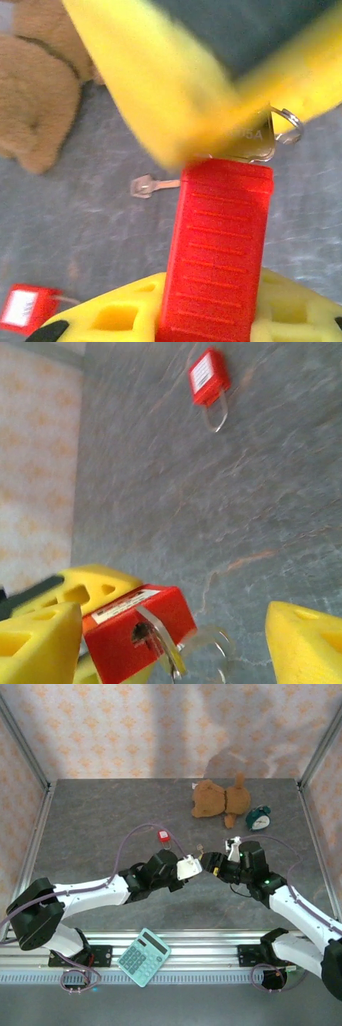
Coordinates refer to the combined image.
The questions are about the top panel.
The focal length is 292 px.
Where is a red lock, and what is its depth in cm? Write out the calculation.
Location: (219, 236)
Opposite edges: (169, 254), (261, 267)
Size in the image = √((261 - 169)² + (267 - 254)²) = 93 px
Real size ≈ 2.0 cm
Depth = focal length · real size / size in the image = 292 · 2.0 / 93 = 6.3 cm
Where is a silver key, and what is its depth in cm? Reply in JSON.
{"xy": [257, 137], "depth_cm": 8.5}
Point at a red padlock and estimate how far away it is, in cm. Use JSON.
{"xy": [216, 251], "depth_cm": 6.1}
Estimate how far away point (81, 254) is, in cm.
28.2
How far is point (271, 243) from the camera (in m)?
0.218
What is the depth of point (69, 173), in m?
0.341
